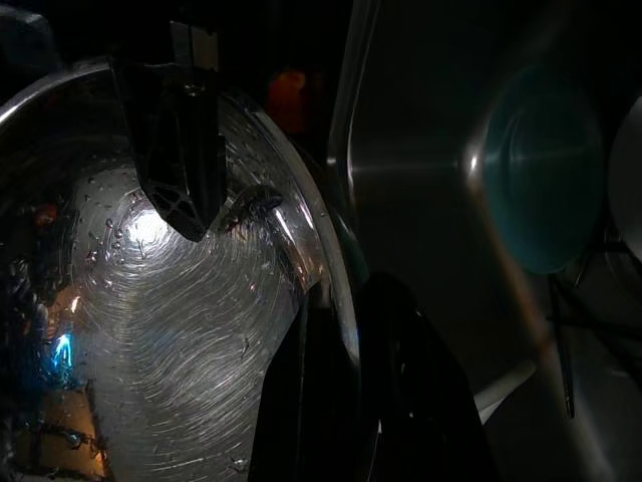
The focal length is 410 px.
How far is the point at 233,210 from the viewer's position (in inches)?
5.31

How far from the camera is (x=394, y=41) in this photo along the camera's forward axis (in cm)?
38.9

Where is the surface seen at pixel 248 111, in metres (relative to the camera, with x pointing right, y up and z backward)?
(-0.019, 0.032, -0.103)

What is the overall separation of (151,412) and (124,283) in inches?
1.94

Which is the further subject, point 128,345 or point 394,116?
point 394,116

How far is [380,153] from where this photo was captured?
0.497m

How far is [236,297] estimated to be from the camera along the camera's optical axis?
0.137 metres

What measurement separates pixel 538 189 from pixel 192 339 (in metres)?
0.401

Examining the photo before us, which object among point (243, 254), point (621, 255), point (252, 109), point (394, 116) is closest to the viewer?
point (252, 109)

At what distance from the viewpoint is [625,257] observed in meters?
0.344

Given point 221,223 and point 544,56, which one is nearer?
point 221,223

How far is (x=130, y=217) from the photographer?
15.4cm

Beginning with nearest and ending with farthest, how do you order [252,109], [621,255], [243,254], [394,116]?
[252,109] → [243,254] → [621,255] → [394,116]

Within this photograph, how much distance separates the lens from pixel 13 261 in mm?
153

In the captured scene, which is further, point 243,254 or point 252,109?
point 243,254

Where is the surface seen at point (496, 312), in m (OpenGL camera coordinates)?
(0.199, -0.086, -0.470)

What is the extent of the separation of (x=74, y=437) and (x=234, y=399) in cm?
7.0

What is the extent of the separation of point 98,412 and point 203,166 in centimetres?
10.6

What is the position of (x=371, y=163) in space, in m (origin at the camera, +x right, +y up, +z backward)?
(0.058, 0.094, -0.505)

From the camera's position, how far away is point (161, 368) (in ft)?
0.483

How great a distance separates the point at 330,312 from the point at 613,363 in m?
0.389

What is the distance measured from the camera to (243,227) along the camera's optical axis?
0.437 ft

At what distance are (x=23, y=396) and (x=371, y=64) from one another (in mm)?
385
